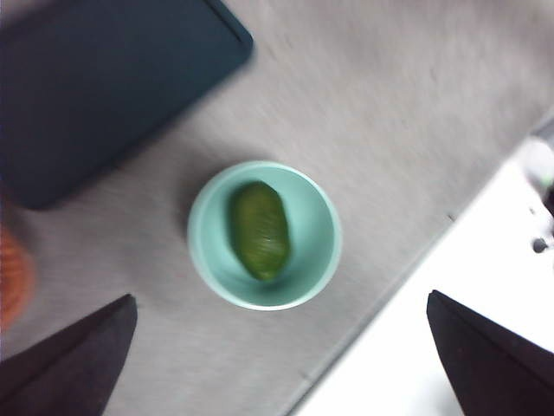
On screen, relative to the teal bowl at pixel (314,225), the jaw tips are lower.
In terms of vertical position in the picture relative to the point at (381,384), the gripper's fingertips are further up.
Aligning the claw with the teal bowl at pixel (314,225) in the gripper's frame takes 1.1 in right and 2.7 in down.
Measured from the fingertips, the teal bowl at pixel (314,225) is 9.2 in away.
